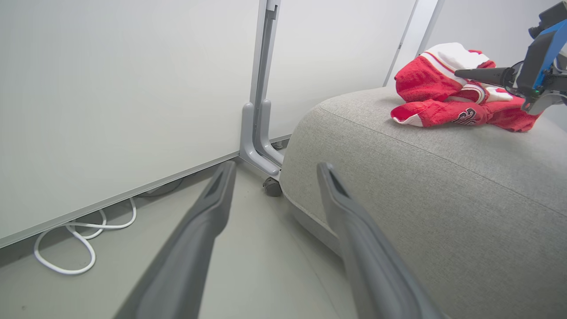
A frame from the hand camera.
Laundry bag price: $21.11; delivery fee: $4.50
quick check: the spot at (245, 290) or the spot at (411, 17) closer to cam? Answer in a sentence.
The spot at (245, 290) is closer to the camera.
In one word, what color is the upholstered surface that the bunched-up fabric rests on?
Gray
Tell me the distance from the viewpoint to the spot at (272, 187). Answer in centimeters. Answer in a sentence.
The depth is 68.1 cm.
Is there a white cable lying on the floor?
Yes, there is.
i need the depth for the spot at (469, 146)
Answer in centimeters. Answer in a sentence.
Its depth is about 31.1 cm.
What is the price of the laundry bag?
The laundry bag costs $21.11.
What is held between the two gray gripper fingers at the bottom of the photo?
Nothing is held between them.
